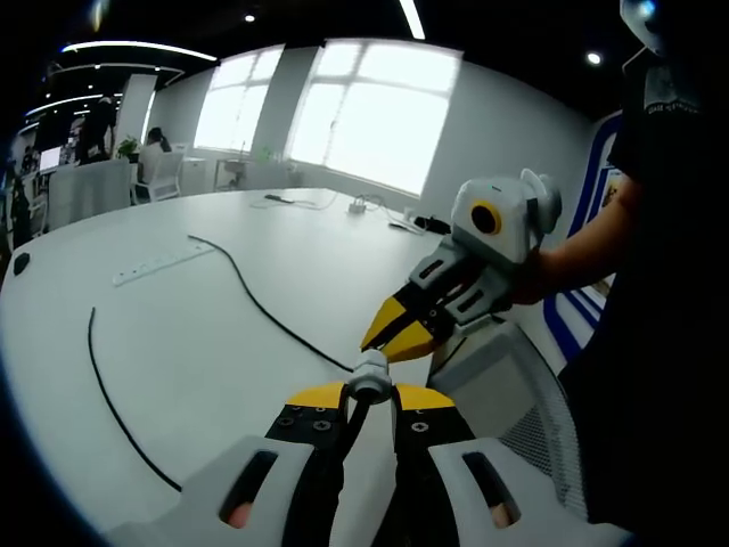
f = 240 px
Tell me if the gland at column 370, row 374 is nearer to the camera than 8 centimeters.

No

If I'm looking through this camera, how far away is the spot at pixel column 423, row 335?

Looking through the camera, the spot at pixel column 423, row 335 is about 17.4 centimeters away.

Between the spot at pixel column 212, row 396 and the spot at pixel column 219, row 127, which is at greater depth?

For the spot at pixel column 212, row 396 versus the spot at pixel column 219, row 127, the deeper object is the spot at pixel column 219, row 127.

